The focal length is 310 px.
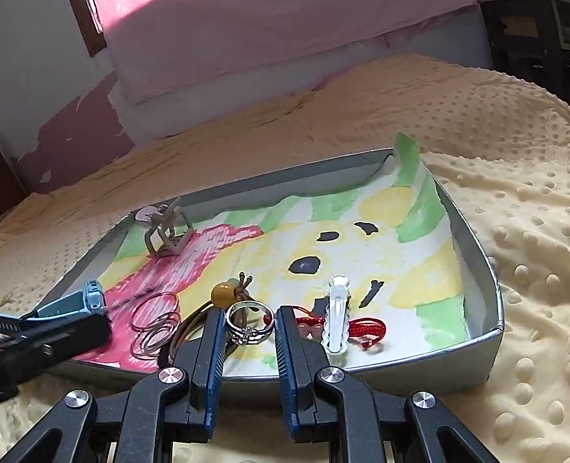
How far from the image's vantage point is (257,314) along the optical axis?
18.1 centimetres

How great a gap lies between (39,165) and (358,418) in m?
1.809

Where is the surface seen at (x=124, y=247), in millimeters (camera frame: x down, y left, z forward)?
(19, 199, 349)

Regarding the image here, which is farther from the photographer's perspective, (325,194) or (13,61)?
(13,61)

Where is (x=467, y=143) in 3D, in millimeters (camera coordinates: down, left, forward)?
(-120, -255, 360)

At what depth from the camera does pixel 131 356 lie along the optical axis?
0.591ft

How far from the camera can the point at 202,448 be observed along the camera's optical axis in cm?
10.5

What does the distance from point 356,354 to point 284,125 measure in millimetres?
787

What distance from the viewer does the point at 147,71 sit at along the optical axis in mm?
962

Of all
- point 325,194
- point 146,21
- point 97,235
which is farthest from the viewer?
point 146,21

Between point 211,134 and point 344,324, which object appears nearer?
point 344,324

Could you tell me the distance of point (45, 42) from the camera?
877 millimetres

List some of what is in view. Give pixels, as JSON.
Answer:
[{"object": "red cord bracelet", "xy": [364, 329]}]

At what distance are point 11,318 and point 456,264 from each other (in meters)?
0.306

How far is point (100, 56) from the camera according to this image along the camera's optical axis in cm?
93.8

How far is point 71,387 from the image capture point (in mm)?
157

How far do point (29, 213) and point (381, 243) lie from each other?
1365 mm

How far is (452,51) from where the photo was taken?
803mm
